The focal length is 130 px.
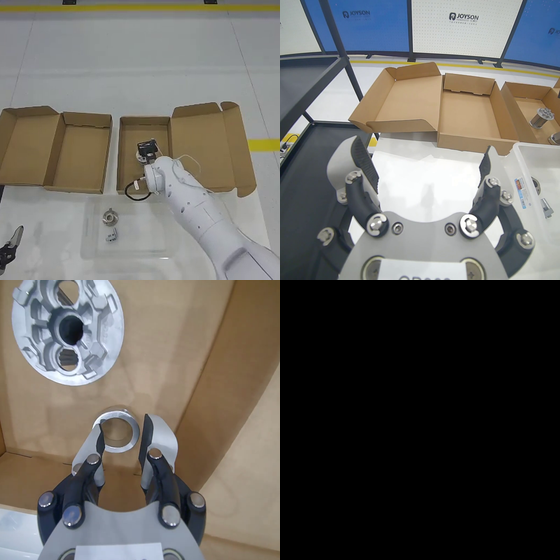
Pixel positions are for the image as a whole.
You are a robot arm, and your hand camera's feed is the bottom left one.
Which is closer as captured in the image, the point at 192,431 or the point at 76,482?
the point at 76,482

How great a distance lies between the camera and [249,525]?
13.5 cm

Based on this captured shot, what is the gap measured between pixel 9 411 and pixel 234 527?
0.28 m

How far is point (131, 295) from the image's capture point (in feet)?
0.35

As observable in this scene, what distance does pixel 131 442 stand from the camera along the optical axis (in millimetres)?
158

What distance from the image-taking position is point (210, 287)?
11.1 centimetres

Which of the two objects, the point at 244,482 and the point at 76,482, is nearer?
the point at 76,482

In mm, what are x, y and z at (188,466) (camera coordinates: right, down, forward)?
(49, 49, 141)

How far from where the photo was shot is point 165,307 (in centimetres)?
11.4

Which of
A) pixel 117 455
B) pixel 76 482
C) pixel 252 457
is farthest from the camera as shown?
pixel 117 455

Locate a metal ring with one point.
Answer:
(133, 435)

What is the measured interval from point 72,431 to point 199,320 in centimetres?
18.0

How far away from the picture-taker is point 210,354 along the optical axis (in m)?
0.14

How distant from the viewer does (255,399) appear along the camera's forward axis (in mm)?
94

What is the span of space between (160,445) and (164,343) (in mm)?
98

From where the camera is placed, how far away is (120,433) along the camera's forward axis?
0.16 m

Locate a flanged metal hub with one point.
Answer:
[66, 327]

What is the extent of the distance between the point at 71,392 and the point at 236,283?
7.54 inches

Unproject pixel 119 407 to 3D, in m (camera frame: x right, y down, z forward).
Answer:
(-0.025, -0.013, 0.150)
